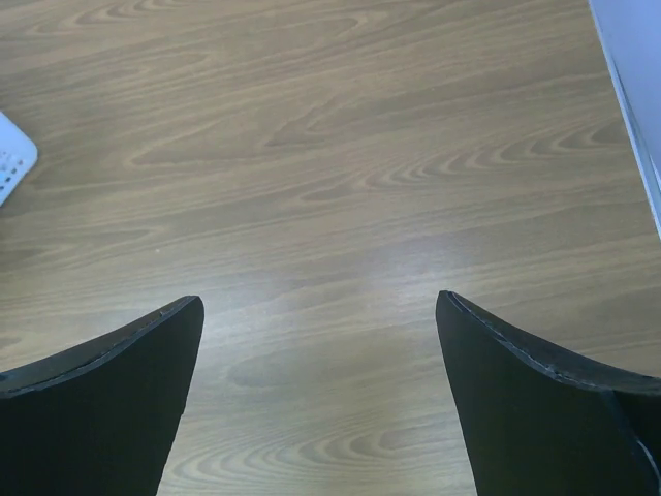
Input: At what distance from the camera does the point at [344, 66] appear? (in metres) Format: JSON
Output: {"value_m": 0.384}
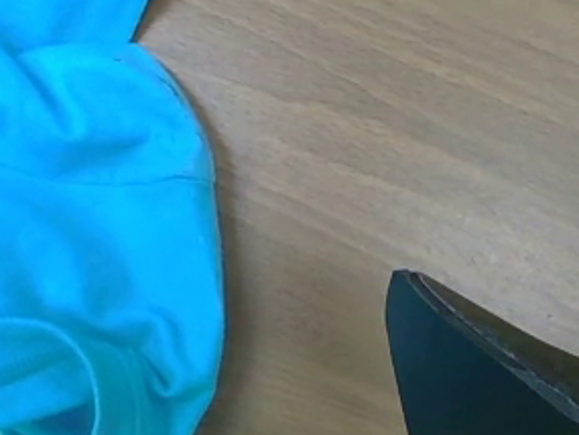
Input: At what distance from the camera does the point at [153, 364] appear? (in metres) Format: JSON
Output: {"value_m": 0.248}
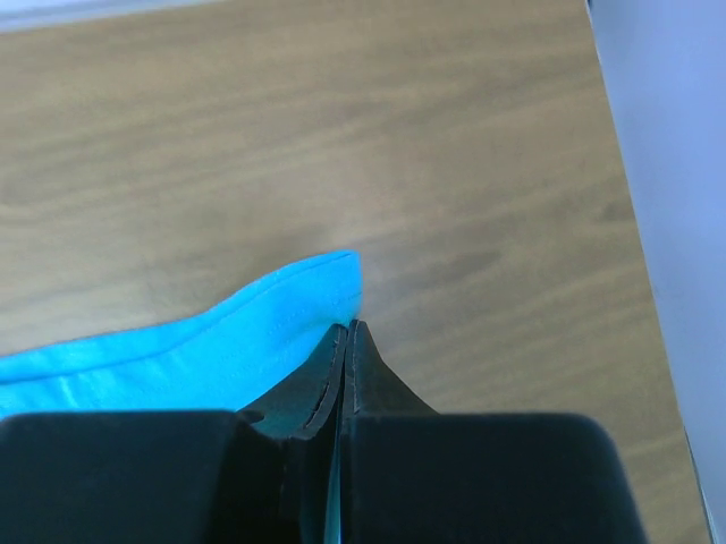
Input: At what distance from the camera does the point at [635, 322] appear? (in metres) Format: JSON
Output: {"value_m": 0.216}
